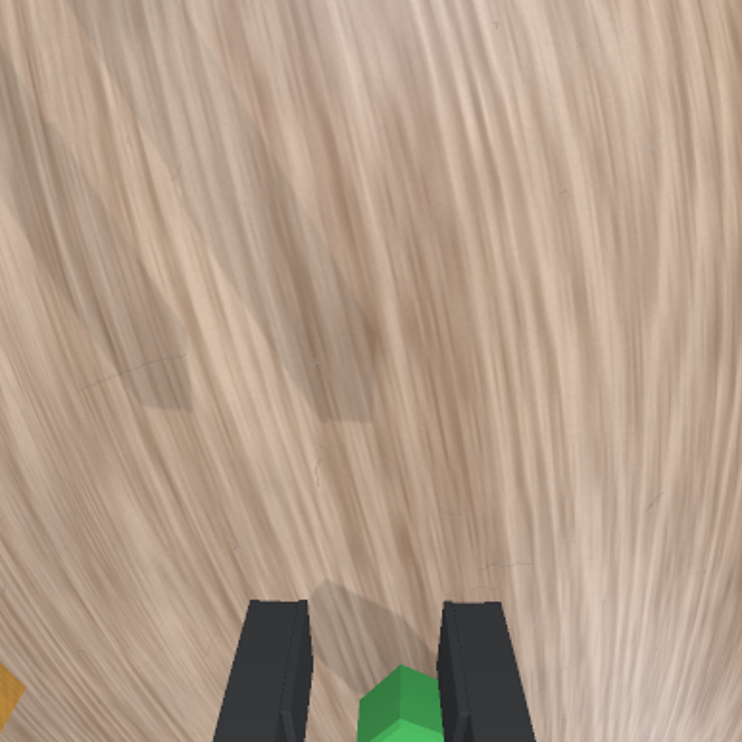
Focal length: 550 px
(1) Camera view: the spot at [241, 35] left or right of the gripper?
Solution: Relative to the gripper, the spot at [241, 35] is on the left.
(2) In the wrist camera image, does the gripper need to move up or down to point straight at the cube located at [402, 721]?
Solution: In the wrist camera frame, the gripper points at the cube located at [402, 721] by going down.
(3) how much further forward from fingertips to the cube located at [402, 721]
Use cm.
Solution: Depth-wise, along the approach, the cube located at [402, 721] lies in front of the fingers by 0.8 cm.
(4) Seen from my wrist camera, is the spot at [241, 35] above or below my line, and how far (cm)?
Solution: In the wrist view, the vertical jog that puts the tool tip in line with the spot at [241, 35] is 12.1 cm up.
